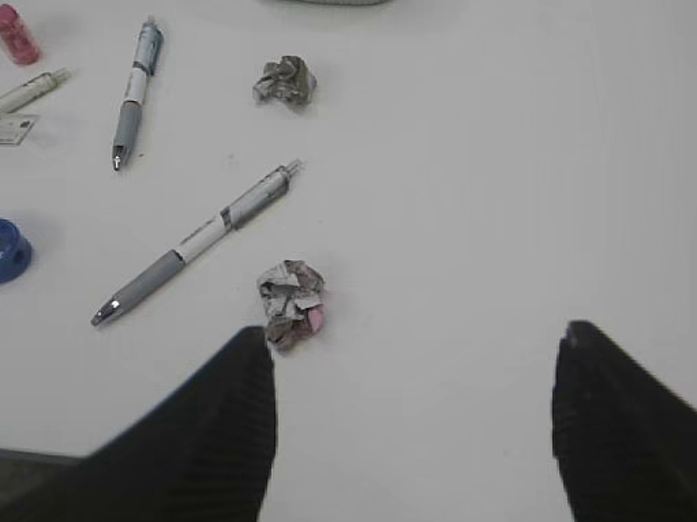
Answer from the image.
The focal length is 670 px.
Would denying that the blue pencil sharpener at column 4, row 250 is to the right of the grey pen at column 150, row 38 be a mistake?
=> No.
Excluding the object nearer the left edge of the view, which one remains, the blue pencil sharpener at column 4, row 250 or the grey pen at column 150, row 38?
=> The grey pen.
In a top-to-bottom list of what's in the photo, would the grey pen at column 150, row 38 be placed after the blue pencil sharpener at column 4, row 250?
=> No.
